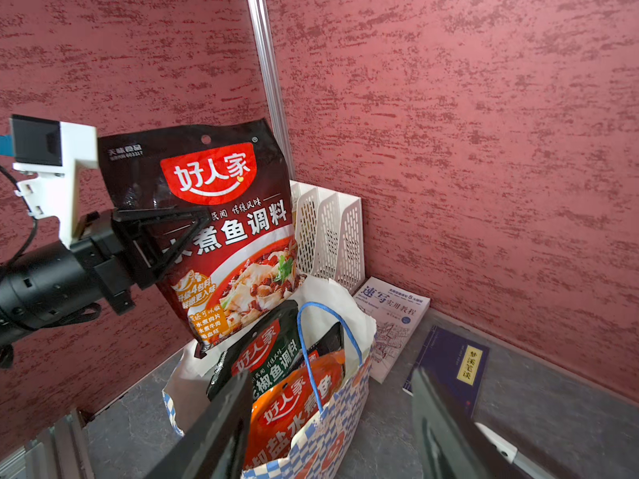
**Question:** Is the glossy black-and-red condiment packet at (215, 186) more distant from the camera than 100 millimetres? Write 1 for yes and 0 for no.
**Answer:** 1

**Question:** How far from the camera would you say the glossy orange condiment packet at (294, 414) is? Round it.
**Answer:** Roughly 36 centimetres.

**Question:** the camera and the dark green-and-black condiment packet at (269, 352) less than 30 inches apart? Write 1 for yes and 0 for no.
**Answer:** 1

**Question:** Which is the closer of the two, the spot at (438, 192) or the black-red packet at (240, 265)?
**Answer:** The black-red packet at (240, 265) is closer.

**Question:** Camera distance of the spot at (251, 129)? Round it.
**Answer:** That's 29 centimetres.

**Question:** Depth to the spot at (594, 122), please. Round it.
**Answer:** I'd say 38 centimetres.

